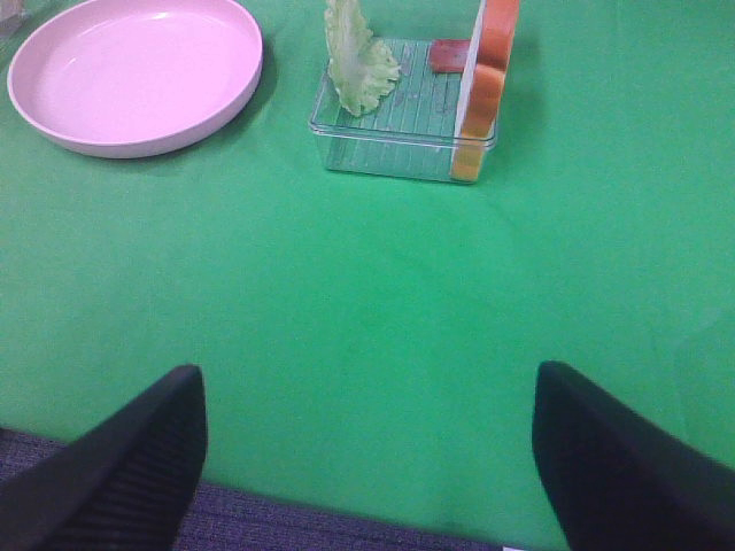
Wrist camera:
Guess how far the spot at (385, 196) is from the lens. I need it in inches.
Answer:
16 in.
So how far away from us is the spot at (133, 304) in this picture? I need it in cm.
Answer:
About 37 cm from the camera.
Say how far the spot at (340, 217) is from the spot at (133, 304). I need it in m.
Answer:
The distance is about 0.15 m.
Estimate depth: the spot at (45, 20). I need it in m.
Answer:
About 0.55 m.
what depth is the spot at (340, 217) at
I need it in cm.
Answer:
About 40 cm from the camera.
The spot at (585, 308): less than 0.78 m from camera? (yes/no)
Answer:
Yes
